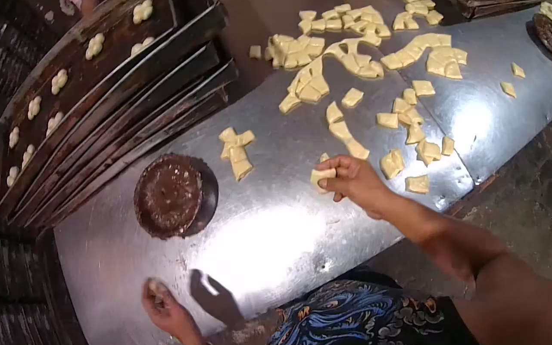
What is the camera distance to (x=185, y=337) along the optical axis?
36.2 cm

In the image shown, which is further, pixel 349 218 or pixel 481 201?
pixel 481 201

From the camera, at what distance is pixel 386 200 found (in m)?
0.351

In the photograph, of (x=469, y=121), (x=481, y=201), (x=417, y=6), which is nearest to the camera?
(x=469, y=121)

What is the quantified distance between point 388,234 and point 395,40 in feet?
1.662

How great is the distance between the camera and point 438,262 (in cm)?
32.0

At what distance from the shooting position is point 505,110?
494 mm

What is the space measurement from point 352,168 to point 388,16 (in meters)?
0.523

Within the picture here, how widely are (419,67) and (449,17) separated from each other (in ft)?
0.848

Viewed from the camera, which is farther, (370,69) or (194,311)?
(370,69)

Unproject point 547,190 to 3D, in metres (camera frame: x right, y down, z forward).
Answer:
(1.644, 0.127, 0.985)

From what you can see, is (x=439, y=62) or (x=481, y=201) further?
(x=481, y=201)

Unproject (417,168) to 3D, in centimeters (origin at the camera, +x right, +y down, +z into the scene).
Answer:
(29.6, -0.9, 50.3)

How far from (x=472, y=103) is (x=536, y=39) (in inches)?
20.49

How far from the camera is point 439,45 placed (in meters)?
0.565

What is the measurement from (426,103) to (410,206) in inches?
13.60

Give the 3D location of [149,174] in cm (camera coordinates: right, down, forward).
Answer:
(-29.3, 0.5, 56.1)

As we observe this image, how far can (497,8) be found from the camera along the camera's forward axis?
52.6 centimetres

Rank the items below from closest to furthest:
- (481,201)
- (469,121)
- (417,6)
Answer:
(469,121)
(417,6)
(481,201)

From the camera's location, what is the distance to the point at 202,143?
0.618 metres

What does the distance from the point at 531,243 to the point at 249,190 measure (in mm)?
1658

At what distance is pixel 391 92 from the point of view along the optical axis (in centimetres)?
56.7

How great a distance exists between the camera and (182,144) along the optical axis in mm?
633
